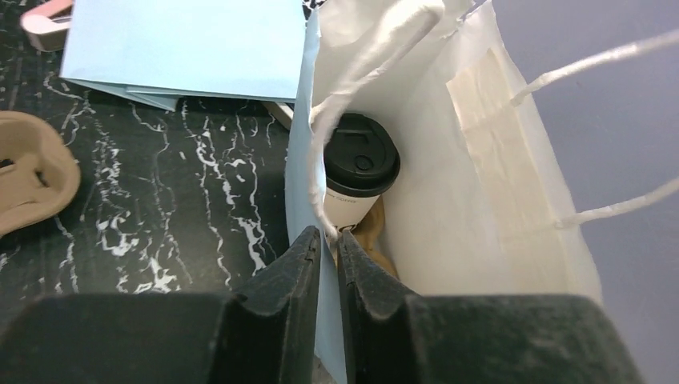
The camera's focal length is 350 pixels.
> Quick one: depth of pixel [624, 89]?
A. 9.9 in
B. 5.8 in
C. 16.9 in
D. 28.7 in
C
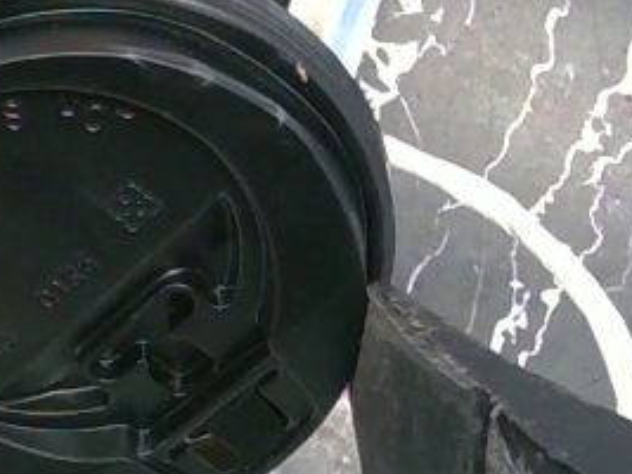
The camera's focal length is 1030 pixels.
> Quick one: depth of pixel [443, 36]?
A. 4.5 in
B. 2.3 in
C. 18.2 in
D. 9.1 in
C
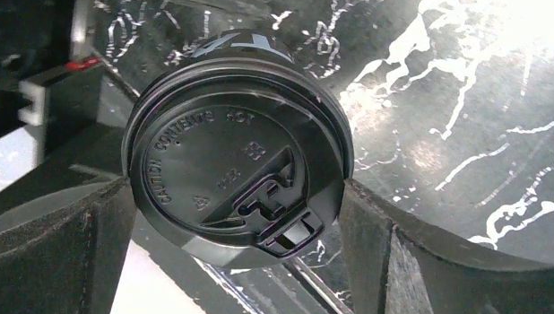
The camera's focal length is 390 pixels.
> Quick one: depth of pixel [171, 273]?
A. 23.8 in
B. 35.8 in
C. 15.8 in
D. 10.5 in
C
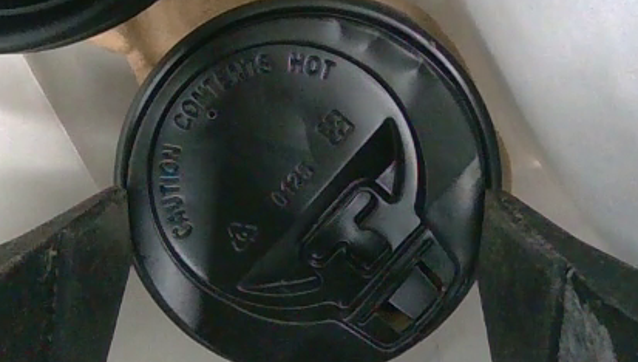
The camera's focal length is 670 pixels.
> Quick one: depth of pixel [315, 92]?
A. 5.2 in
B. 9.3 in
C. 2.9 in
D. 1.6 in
A
